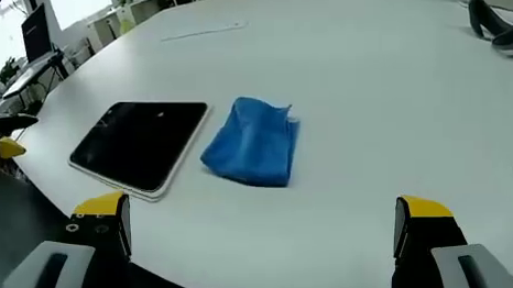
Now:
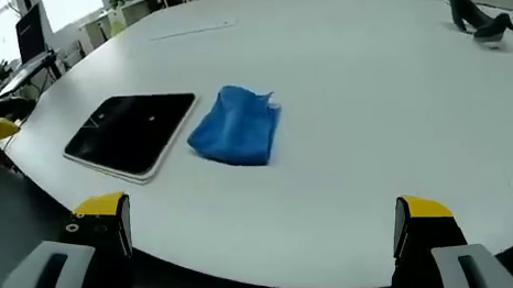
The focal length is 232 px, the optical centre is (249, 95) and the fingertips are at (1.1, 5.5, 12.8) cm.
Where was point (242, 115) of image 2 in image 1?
[259, 130]
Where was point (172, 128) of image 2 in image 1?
[183, 140]
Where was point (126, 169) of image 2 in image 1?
[135, 185]
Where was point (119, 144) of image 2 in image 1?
[129, 155]
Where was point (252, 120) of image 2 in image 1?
[270, 134]
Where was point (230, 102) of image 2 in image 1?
[246, 116]
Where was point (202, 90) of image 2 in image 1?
[214, 100]
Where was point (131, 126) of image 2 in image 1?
[141, 136]
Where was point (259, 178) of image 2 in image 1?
[276, 201]
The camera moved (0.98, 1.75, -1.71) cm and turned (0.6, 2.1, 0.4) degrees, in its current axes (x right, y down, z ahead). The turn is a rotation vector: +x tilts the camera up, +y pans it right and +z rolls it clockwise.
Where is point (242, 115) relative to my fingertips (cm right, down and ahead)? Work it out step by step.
Match in image 1: (259, 130)
Lens distortion: too large to triangulate
Estimated depth: about 27.0 cm
Right of the camera = (x - centre x) * depth / focal length = (242 - 249) * 27.0 / 232 = -0.8 cm
Down from the camera = (y - centre y) * depth / focal length = (115 - 95) * 27.0 / 232 = 2.3 cm
Offset = (right, down, depth) - fingertips = (-0.8, 2.3, 27.0) - (1.1, 5.5, 12.8) = (-1.9, -3.2, 14.2) cm
Would the fingertips close on that exact spot? no
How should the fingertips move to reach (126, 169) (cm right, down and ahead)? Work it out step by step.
Match in image 1: (135, 185)
Lens distortion: too large to triangulate
Estimated depth: about 24.4 cm
Right of the camera: about -15.1 cm
Down from the camera: about 9.1 cm
Offset = (right, down, depth) - fingertips = (-15.1, 9.1, 24.4) - (1.1, 5.5, 12.8) = (-16.2, 3.6, 11.6) cm
Would the fingertips close on that exact spot? no
